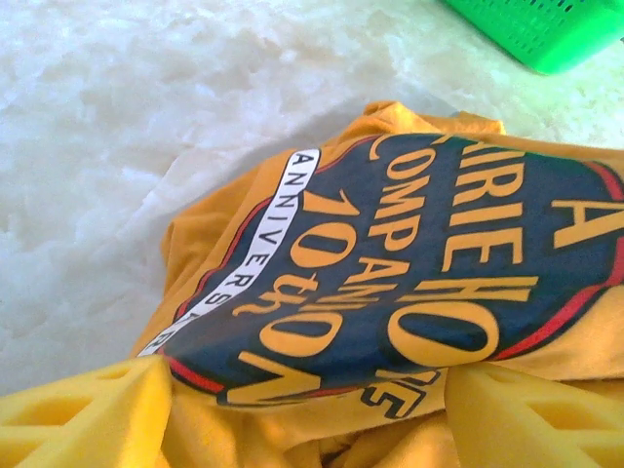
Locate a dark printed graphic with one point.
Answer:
(409,273)

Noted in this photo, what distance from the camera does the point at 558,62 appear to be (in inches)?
13.72

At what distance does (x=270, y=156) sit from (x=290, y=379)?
0.679 feet

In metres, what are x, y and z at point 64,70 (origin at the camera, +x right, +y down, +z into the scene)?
(-0.172, -0.119, 0.272)

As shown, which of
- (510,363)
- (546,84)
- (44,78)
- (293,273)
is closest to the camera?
(510,363)

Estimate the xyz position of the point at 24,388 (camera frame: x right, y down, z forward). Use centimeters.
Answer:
(-14.6, 7.9, 19.7)

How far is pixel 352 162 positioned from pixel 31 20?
27.1 centimetres

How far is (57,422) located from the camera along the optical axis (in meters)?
0.072

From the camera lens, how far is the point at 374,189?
175mm

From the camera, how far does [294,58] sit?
318mm

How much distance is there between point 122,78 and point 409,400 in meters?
0.287

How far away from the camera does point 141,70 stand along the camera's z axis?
28.4cm

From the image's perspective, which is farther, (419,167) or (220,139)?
(220,139)

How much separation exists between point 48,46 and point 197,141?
0.133 m

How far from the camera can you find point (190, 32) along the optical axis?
0.307 metres

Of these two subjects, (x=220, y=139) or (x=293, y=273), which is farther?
(x=220, y=139)

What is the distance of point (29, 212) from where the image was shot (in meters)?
0.230

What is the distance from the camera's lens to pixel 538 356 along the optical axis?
0.081 metres
